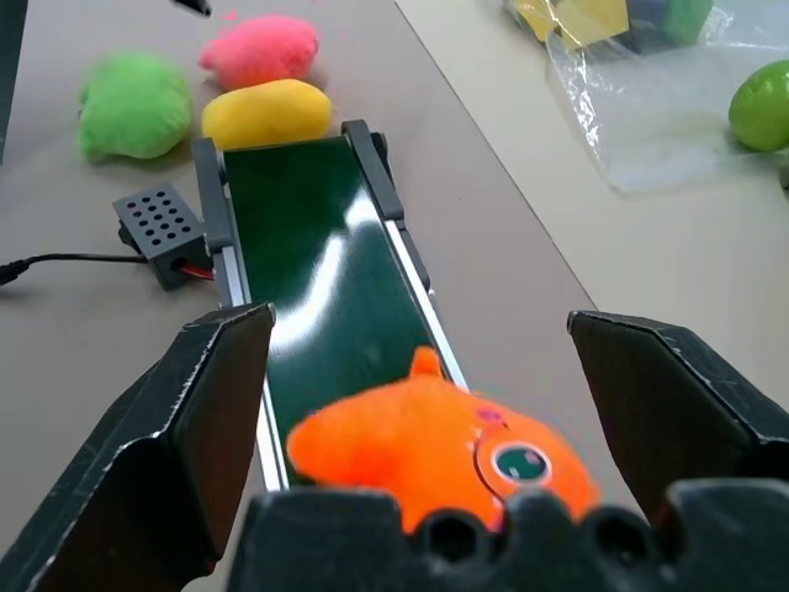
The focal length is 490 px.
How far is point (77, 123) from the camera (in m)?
0.39
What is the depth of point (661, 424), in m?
0.07
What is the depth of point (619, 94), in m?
0.47
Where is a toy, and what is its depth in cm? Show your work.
Location: (136, 101)
Edge pixels: (83, 106), (190, 106)
Apparent size = 190 - 83 = 107 px
Physical size ≈ 7.4 cm
Distance = focal length * physical size / apparent size = 490 * 7.4 / 107 = 33.9 cm
